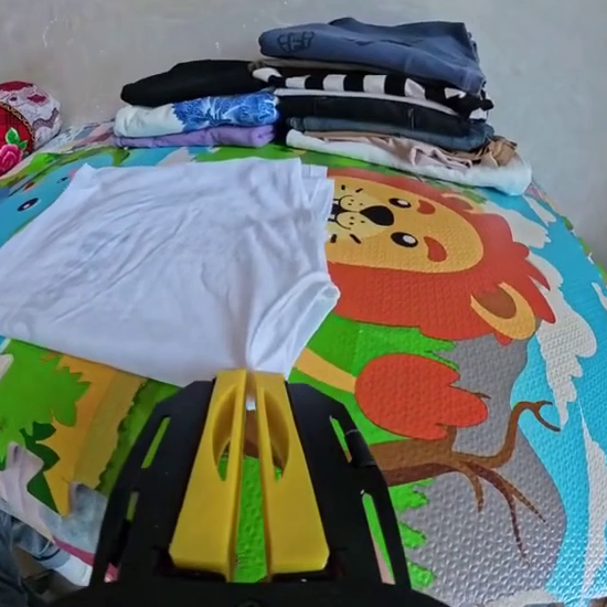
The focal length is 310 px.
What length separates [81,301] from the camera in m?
0.324

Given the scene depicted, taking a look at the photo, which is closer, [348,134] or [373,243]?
[373,243]

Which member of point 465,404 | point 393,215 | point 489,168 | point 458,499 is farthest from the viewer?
point 489,168

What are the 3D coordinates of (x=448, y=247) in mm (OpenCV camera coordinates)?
(237, -98, 491)

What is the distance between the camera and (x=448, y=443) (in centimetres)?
25.7

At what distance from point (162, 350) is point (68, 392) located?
0.117 m

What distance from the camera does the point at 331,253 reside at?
446 mm

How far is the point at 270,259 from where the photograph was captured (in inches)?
15.16

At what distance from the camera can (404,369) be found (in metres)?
0.311

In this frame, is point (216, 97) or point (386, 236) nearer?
point (386, 236)

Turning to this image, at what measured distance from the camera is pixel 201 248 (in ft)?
1.311

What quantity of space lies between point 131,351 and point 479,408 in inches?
14.42

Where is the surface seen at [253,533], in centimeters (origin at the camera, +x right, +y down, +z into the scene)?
(-3.2, 16.7, 18.3)

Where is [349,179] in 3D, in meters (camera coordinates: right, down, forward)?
(0.102, -0.267, 0.658)

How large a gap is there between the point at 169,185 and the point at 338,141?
0.453 m

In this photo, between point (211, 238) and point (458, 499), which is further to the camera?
point (211, 238)

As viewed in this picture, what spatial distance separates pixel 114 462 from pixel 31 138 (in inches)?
60.10

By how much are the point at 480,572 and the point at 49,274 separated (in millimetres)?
623

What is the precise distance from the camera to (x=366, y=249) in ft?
1.506

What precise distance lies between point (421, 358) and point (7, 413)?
0.472 metres

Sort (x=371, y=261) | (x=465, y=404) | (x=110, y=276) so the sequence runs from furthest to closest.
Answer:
(x=371, y=261)
(x=110, y=276)
(x=465, y=404)

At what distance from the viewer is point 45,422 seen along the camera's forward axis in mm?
228

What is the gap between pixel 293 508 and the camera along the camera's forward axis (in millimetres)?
61
